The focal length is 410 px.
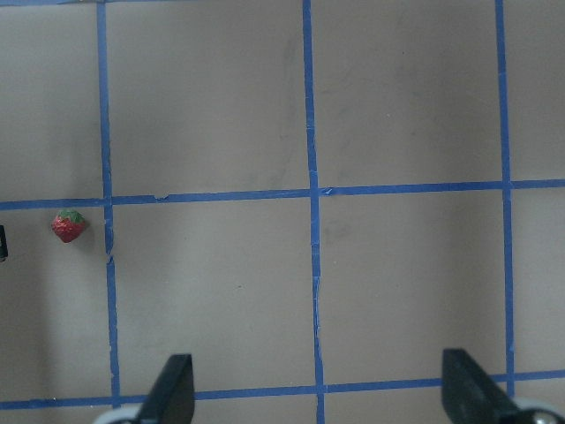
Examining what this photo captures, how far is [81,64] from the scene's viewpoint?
0.474m

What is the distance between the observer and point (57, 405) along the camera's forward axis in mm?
485

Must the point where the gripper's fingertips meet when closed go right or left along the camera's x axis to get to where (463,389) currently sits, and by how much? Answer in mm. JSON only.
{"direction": "right", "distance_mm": 44}

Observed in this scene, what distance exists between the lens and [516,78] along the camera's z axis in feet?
1.619

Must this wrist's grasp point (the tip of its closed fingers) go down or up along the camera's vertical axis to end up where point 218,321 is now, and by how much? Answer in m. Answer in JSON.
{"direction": "down", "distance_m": 0.071}

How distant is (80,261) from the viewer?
0.480 m

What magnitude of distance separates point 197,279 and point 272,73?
0.848ft

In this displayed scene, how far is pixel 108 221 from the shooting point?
48.0 cm

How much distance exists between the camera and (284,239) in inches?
19.27

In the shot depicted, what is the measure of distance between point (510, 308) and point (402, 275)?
0.142 m

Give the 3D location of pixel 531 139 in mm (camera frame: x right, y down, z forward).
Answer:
(301, -90, 497)

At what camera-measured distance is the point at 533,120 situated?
49.6cm

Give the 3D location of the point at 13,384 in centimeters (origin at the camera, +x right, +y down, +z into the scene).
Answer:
(-31.9, 20.3, 48.2)

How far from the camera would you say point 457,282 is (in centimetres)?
49.9

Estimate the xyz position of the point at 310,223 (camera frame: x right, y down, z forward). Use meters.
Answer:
(0.032, 0.013, 0.490)

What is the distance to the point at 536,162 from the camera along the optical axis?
49.8cm

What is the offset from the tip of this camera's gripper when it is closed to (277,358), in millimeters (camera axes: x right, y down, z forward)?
(-20, 117, 333)

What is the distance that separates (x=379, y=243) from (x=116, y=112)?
34.6cm

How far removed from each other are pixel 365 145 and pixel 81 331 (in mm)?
402

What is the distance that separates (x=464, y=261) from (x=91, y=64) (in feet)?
1.642

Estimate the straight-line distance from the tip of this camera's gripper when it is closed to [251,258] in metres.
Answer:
0.332

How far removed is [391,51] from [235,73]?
18.7cm
